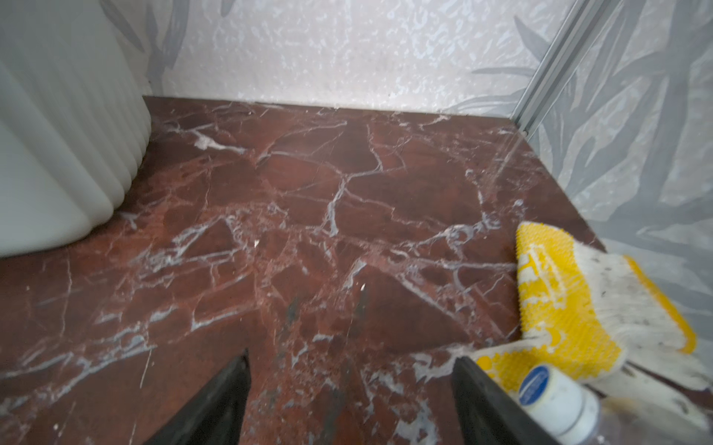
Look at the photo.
Pixel <160, 344> is how far from pixel <604, 36> (inches)?

22.2

Looking at this photo, what's the depth of pixel <160, 344> (inches)?

6.8

What's the distance from my viewpoint to pixel <569, 39> (inches)?

13.3

Estimate depth: pixel <217, 398>. I need it in inches.

2.8

If I drew a straight line from pixel <524, 311> to pixel <215, 126>, how long would it be (inches)?

15.1

What's the camera's distance to pixel <604, 36> (inches)?

12.5

